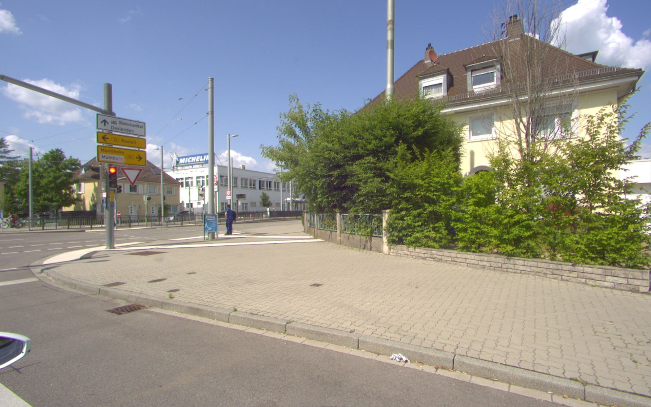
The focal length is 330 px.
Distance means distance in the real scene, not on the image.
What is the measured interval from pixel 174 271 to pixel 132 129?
8609mm

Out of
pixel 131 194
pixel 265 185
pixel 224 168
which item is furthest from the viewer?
pixel 265 185

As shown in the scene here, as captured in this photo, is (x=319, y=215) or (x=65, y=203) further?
(x=65, y=203)

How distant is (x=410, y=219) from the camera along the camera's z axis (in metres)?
9.16

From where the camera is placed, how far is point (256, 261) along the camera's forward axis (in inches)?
358

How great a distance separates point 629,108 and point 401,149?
470cm

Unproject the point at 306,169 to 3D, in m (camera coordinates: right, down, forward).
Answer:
(-0.81, -1.58, 13.70)

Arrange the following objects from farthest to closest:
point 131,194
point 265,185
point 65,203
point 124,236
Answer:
point 265,185
point 131,194
point 65,203
point 124,236

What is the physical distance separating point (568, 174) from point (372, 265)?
14.1 feet

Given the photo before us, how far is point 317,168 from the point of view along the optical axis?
516 inches

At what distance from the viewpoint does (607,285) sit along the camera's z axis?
531 cm

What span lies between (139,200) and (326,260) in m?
49.8

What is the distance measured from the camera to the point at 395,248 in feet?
30.6

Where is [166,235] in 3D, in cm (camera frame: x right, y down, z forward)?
(-950, 148, 1983)

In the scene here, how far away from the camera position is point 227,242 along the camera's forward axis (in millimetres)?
14686

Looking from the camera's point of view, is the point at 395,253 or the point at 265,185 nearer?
the point at 395,253

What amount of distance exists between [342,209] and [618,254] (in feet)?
27.6

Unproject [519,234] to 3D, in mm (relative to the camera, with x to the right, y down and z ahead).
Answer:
(3729, 453, 6409)

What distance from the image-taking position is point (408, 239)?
884cm

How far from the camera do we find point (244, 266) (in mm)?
8365

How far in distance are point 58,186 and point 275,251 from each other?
139ft

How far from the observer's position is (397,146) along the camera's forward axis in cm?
964

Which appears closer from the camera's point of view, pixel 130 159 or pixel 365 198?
pixel 365 198
